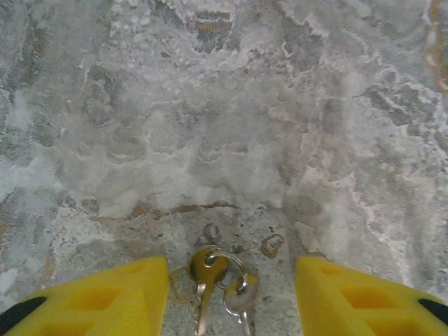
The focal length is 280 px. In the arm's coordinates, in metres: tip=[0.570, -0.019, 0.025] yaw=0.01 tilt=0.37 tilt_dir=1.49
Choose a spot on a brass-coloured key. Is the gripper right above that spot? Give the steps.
Brass-coloured key: at (202, 270)
Going straight down, the gripper lands at: (231, 270)
Gap right in the image ≈ -0.010 m
Gap up in the image ≈ 0.000 m
Image right, in the arm's axes = (cos(yaw), sin(yaw)) = (cos(0.01), sin(0.01)) = (1.000, 0.010)
Image up, in the arm's axes = (-sin(yaw), cos(yaw)) = (-0.010, 1.000)
Move = gap right × image right + gap up × image up = -0.010 × (1.000, 0.010) + 0.000 × (-0.010, 1.000) = (-0.010, 0.000) m
New position = tip + move = (0.570, -0.019) + (-0.010, 0.000) = (0.560, -0.019) m
Length of the move = √((-0.010)² + 0.000²) = 0.010 m
Lined up (within 0.02 m)? 0.010 < 0.02, so yes
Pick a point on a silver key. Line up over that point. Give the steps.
Silver key: at (242, 297)
Going straight down, the gripper lands at: (231, 270)
Gap right in the image ≈ 0.004 m
Gap up in the image ≈ -0.011 m
Image right, in the arm's axes = (cos(yaw), sin(yaw)) = (cos(0.01), sin(0.01)) = (1.000, 0.010)
Image up, in the arm's axes = (-sin(yaw), cos(yaw)) = (-0.010, 1.000)
Move = gap right × image right + gap up × image up = 0.004 × (1.000, 0.010) + (-0.011) × (-0.010, 1.000) = (0.004, -0.011) m
New position = tip + move = (0.570, -0.019) + (0.004, -0.011) = (0.574, -0.030) m
Length of the move = √(0.004² + (-0.011)²) = 0.012 m
Lined up before the move (within 0.02 m)? 0.012 < 0.02, so yes
